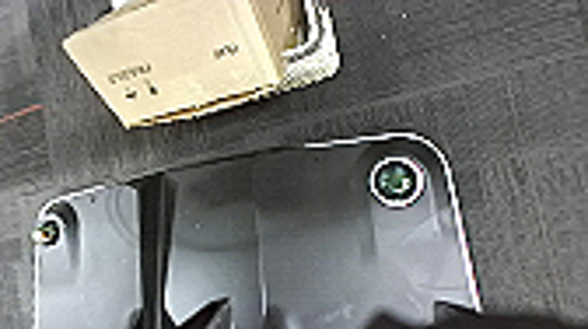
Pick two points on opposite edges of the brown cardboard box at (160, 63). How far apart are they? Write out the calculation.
Actual span ≈ 27.6 cm
Edge pixels: (78, 63), (281, 63)
Span in the image = 281 − 78 = 203 px
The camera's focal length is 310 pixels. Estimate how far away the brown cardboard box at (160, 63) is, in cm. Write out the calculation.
Distance from the camera = focal length × actual span ÷ span in the image = 310 × 27.6 ÷ 203 = 42.1 cm
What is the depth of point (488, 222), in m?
0.547
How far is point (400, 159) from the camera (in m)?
0.323
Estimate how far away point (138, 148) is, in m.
0.788
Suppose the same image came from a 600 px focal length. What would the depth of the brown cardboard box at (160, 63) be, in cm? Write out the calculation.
Distance from the camera = focal length × actual span ÷ span in the image = 600 × 27.6 ÷ 203 = 81.6 cm
